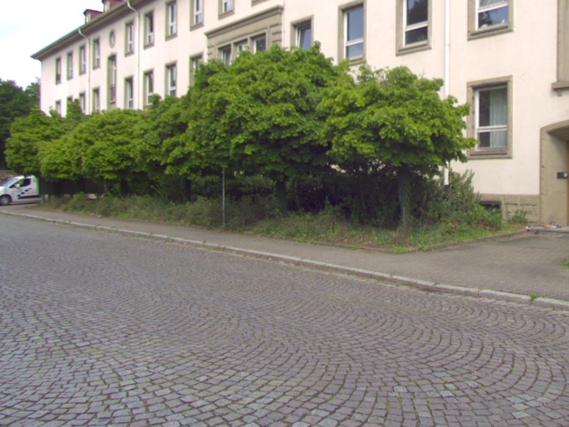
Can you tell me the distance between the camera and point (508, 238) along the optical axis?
1319cm

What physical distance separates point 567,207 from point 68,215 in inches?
884

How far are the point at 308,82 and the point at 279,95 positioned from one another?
3.52 feet

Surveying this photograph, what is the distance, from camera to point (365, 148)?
11.6 metres

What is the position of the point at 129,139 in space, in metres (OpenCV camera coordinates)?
(-6.28, -3.00, 24.39)

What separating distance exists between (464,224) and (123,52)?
29.2 m

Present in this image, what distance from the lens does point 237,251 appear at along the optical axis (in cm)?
1327

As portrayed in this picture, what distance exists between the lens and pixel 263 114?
46.3ft

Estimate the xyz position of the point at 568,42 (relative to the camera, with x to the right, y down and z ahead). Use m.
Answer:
(7.31, -4.27, 13.65)

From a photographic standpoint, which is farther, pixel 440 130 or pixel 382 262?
pixel 440 130

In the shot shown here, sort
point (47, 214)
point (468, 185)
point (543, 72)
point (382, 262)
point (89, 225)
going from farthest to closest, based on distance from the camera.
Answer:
point (47, 214) > point (89, 225) > point (468, 185) > point (543, 72) > point (382, 262)

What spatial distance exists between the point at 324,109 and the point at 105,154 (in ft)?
41.3

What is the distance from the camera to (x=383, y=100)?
11.8m

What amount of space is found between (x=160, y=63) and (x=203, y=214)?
1719cm

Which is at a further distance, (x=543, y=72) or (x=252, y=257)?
(x=543, y=72)

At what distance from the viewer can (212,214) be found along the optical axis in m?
17.8

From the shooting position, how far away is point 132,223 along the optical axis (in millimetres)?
21728

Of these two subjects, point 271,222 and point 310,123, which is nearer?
point 310,123

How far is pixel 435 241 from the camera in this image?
12093 millimetres

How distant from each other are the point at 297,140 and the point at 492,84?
19.7 ft

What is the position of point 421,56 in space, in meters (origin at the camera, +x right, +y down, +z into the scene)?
(4.34, -4.84, 17.46)

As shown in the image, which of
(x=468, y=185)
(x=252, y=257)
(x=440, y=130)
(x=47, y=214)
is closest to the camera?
(x=440, y=130)

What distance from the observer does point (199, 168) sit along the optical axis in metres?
19.4
